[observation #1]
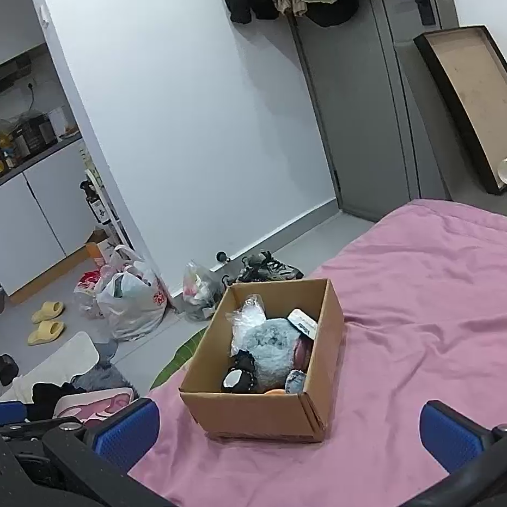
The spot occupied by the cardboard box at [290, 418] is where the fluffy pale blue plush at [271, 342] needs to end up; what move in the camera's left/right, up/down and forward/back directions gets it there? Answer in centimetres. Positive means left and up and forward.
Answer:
(-2.4, -7.6, -10.4)
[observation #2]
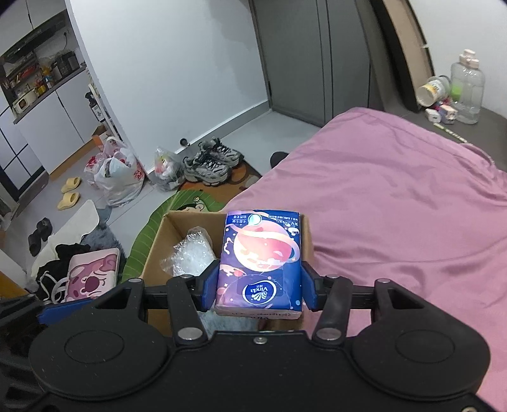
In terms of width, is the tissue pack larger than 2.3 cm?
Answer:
yes
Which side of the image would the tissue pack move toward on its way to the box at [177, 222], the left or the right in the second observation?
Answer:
left
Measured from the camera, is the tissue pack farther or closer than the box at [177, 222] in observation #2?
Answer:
closer
